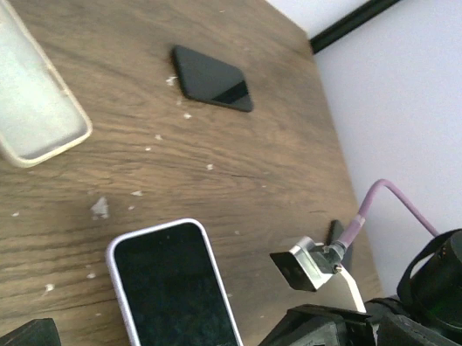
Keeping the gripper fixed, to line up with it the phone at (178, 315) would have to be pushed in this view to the right.
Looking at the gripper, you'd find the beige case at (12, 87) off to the left in this shot.
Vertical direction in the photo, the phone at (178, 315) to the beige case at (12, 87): up.
